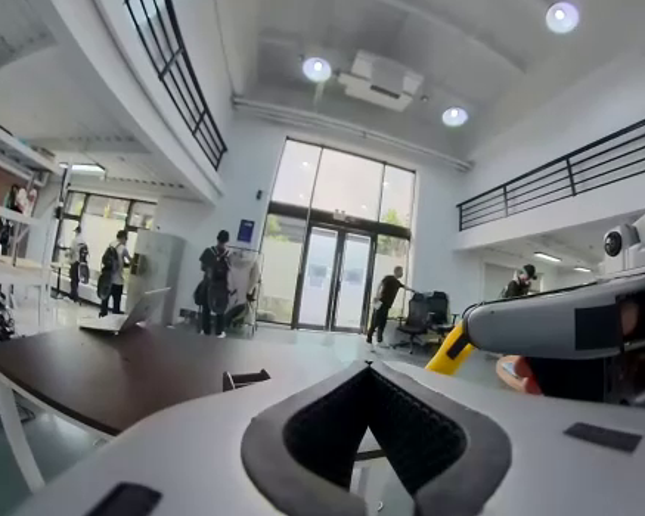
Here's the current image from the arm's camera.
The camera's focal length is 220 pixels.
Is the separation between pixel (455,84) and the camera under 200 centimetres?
No.
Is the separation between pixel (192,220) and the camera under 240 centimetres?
No.
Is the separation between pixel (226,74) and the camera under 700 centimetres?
Yes.
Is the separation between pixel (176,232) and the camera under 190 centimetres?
No.
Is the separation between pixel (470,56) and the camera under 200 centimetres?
No.
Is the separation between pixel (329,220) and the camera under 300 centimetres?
No.
